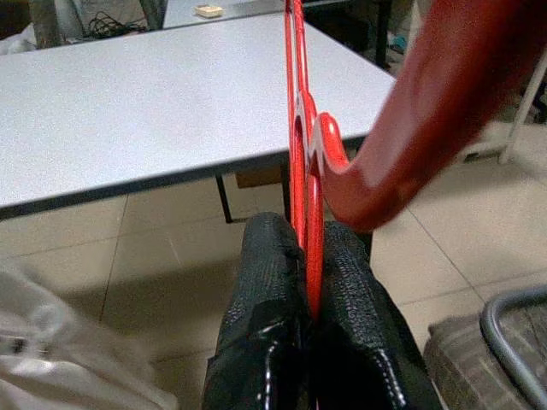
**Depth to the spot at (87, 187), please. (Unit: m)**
Close to 0.311 m.

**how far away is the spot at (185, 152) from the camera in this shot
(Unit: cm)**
34.1 cm.

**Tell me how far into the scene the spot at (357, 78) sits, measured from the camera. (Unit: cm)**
45.1 cm from the camera.

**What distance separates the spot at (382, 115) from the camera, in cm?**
Roughly 5.2 cm.

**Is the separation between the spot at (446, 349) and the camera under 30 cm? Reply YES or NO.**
NO

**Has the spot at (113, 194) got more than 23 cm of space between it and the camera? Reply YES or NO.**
YES

